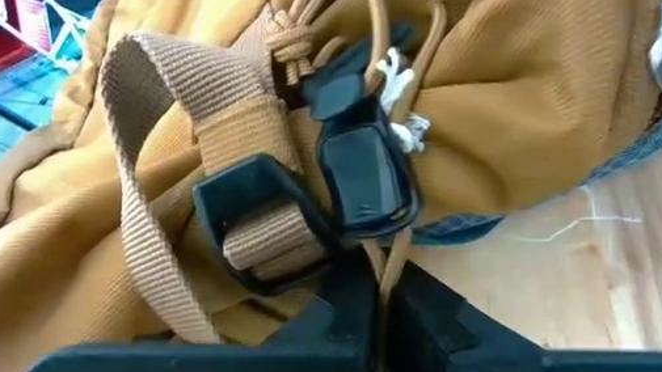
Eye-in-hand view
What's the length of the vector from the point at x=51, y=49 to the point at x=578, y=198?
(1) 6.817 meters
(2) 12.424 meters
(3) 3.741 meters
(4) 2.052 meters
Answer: 3
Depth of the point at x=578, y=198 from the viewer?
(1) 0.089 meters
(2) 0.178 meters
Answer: 2
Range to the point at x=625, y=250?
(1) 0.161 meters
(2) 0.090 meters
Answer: 1
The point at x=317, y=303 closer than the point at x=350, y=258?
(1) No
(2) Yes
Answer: 2
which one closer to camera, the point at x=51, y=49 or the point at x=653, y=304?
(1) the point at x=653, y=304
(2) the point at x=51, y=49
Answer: 1
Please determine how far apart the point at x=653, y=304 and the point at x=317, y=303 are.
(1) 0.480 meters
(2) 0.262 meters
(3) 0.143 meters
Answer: 3
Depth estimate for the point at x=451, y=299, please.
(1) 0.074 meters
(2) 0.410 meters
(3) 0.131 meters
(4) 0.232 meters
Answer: 1
